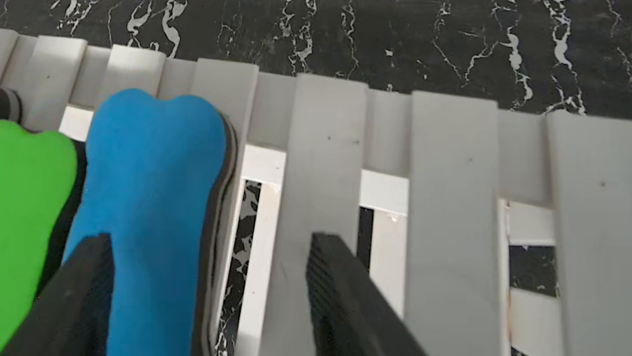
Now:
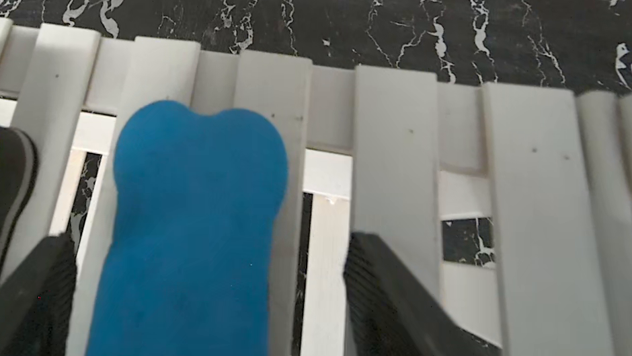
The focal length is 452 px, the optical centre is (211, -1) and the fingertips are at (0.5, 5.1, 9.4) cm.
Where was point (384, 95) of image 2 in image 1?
[442, 122]
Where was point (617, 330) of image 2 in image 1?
out of view
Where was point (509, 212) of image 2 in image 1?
[575, 245]
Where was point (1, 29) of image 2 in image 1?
[77, 50]
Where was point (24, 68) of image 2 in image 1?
[98, 86]
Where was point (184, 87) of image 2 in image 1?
[244, 107]
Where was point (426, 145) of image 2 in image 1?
[486, 173]
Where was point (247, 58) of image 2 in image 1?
[304, 82]
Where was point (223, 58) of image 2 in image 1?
[281, 80]
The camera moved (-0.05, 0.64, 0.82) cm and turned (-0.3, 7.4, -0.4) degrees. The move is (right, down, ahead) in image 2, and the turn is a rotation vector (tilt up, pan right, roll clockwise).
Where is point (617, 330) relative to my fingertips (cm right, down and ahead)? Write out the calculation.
Match in image 1: out of view, so can't triangulate
Estimated depth ~ 9.1 cm
Right of the camera ~ 8.2 cm
Down from the camera ~ 6.2 cm
Offset = (right, down, depth) - fingertips = (8.2, 6.2, 9.1) - (0.5, 5.1, 9.4) = (7.7, 1.1, -0.3) cm
If I closed now, would that point be between the fingertips? no
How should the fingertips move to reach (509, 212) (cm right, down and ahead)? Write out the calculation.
Match in image 1: (575, 245)
Lens distortion: small
With the camera's turn undone = (575, 245) rotated by (0.3, -7.4, 0.4) degrees = (485, 223)
Disparity in x = 485 - 509 = -24 px
Pixels from centre = 485 - 211 = 274 px
Depth = (focal length * move right - pixels from centre * move ahead) / disparity = (452 * (-0.05) - 274 * 0.82) / (-24) = (-22.6 - 224.68) / (-24) = -247.28 / (-24) = 10.3 cm
Right of the camera ~ 6.8 cm
Down from the camera ~ 4.5 cm
Offset = (right, down, depth) - fingertips = (6.8, 4.5, 10.3) - (0.5, 5.1, 9.4) = (6.3, -0.6, 0.9) cm
If I closed now, would that point be between the fingertips? no
